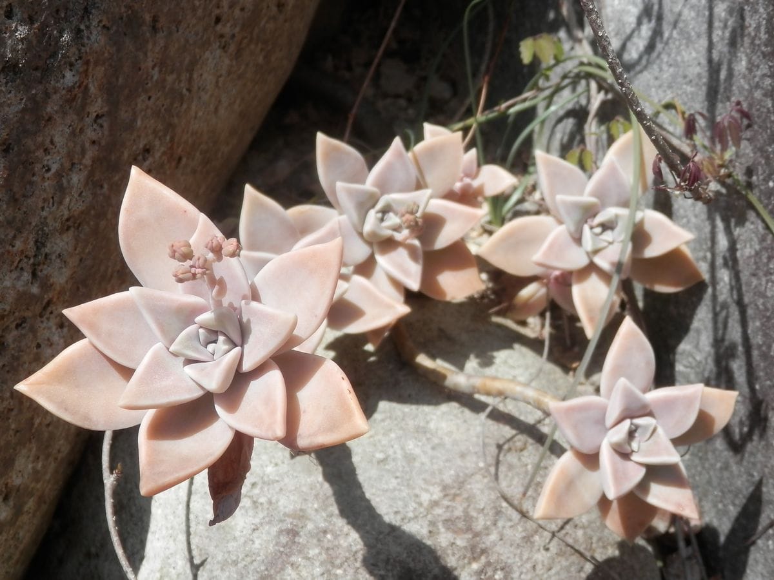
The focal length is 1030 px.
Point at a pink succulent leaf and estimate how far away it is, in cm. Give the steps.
Location: (84, 388)
Edge pixels: (35, 372), (144, 411)
Apparent size = sqrt((144 - 35)^2 + (411 - 372)^2) = 116 px
Real size ≈ 3.4 cm
Distance from the camera = focal length * real size / apparent size = 1030 * 3.4 / 116 = 30.2 cm
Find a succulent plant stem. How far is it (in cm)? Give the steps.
Location: (467, 379)
Edge pixels: (392, 339), (547, 406)
Apparent size = sqrt((547 - 392)^2 + (406 - 339)^2) = 169 px
Real size ≈ 6.3 cm
Distance from the camera = focal length * real size / apparent size = 1030 * 6.3 / 169 = 38.4 cm
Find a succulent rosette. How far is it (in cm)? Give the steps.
Location: (202, 350)
Edge pixels: (66, 310), (363, 415)
Apparent size = sqrt((363 - 66)^2 + (415 - 310)^2) = 315 px
Real size ≈ 9.3 cm
Distance from the camera = focal length * real size / apparent size = 1030 * 9.3 / 315 = 30.4 cm
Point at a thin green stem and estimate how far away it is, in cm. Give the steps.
Location: (605, 306)
Edge pixels: (525, 495), (633, 115)
Apparent size = sqrt((633 - 525)^2 + (495 - 115)^2) = 395 px
Real size ≈ 14.1 cm
Distance from the camera = focal length * real size / apparent size = 1030 * 14.1 / 395 = 36.8 cm
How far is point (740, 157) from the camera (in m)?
0.355
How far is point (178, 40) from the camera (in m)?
0.361
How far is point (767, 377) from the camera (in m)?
0.353
